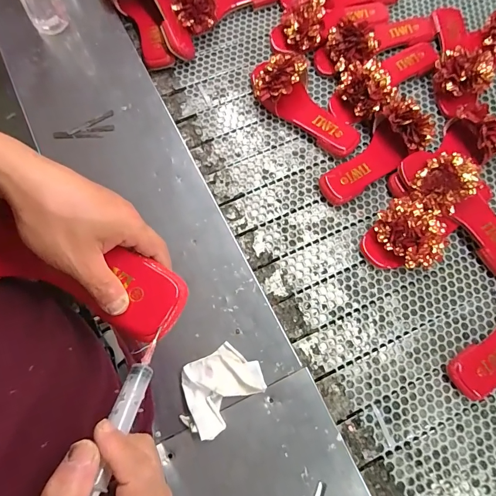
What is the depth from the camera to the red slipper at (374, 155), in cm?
60.1
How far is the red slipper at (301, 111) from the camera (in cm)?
63.8
